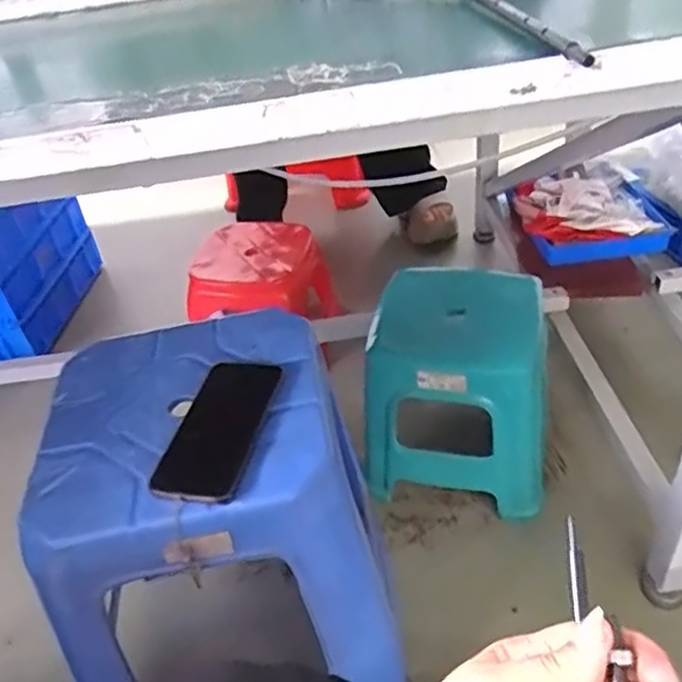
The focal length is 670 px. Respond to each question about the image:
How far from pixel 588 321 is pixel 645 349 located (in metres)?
0.114

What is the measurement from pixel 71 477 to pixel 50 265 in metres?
0.997

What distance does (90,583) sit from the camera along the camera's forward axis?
548mm

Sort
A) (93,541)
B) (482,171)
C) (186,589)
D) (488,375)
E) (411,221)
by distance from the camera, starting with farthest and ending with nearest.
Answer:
(411,221) → (482,171) → (186,589) → (488,375) → (93,541)

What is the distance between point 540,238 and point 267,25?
2.402 feet

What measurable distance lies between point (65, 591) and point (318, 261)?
855mm

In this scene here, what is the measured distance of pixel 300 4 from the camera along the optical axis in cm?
55.6

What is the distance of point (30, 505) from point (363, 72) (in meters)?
0.472

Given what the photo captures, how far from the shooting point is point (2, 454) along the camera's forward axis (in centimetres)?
125.3

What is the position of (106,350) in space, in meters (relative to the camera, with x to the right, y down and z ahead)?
(-0.259, 0.011, 0.735)

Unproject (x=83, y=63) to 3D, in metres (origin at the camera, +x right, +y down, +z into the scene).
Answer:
(-0.247, -0.266, 0.637)

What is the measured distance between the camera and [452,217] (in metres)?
1.512

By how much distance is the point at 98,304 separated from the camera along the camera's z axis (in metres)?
1.569

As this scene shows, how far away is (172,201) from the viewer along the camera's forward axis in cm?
175.4

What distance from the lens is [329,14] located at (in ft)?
1.748

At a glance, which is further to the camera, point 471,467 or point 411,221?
point 411,221

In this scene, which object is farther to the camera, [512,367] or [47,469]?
[512,367]

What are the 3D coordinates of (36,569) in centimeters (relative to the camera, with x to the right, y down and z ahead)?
(-24.9, 18.7, 54.4)

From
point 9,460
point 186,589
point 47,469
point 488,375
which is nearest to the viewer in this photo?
point 47,469

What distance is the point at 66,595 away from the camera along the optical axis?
1.787ft

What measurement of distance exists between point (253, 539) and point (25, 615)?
872mm

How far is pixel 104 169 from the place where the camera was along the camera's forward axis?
1.136 ft
